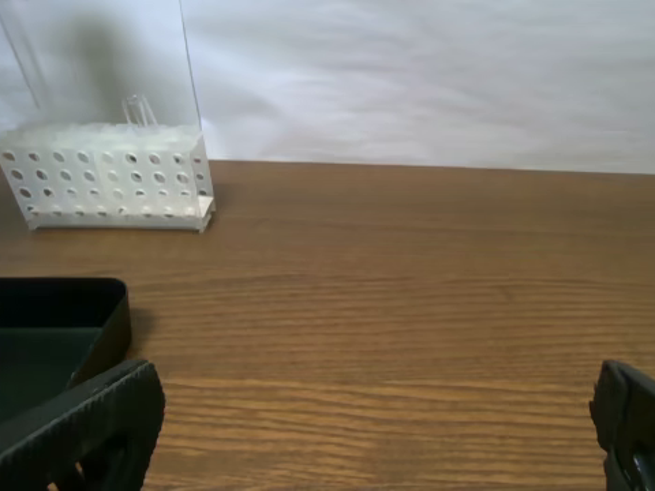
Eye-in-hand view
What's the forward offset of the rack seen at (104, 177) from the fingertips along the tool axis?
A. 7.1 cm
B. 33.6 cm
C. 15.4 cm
B

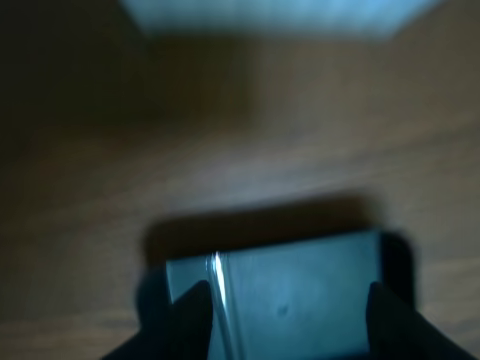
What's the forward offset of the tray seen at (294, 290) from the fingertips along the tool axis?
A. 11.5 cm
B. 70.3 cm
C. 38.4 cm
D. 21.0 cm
A

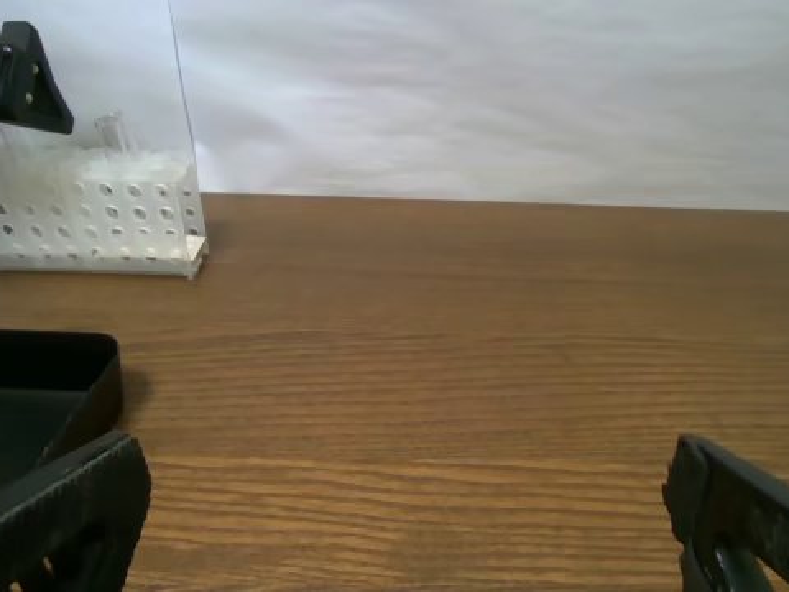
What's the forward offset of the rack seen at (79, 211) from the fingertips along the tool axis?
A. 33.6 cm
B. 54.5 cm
A

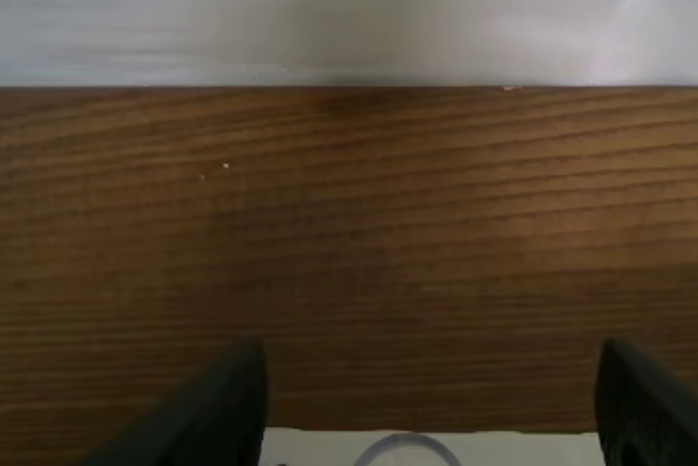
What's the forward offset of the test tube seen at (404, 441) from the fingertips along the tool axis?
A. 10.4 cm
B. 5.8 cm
B

